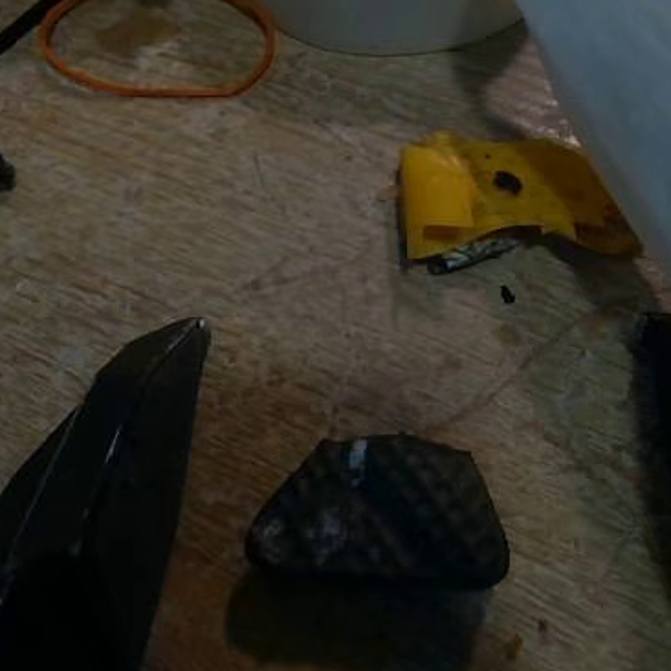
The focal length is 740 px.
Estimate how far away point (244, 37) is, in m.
0.154
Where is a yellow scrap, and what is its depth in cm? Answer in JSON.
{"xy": [488, 197], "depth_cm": 12.0}
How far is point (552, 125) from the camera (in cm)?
13.7
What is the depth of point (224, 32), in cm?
15.5
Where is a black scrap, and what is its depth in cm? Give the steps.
Position in the image: (382, 512)
Endpoints: (271, 496), (498, 520)
Apparent size = sqrt((498 - 271)^2 + (520 - 496)^2) = 228 px
True size ≈ 2.9 cm
Distance from the camera = focal length * true size / apparent size = 740 * 2.9 / 228 = 9.4 cm
